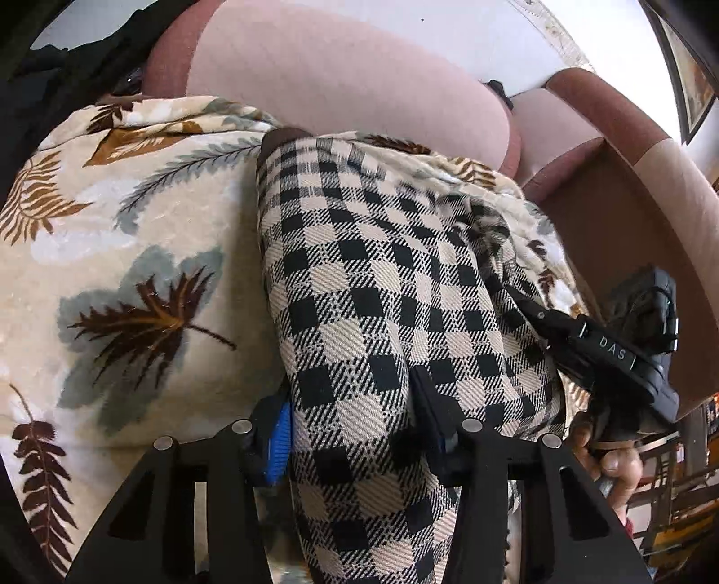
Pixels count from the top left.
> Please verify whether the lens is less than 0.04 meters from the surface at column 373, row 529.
Nope.
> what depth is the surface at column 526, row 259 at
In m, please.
0.417 meters.
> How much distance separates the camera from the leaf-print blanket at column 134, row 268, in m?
0.167 meters.
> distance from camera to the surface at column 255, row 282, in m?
0.209 meters.
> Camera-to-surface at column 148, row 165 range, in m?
0.217 meters.
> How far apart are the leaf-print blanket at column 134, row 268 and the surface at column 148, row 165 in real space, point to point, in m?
0.149 meters.
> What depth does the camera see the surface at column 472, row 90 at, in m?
0.408 meters.
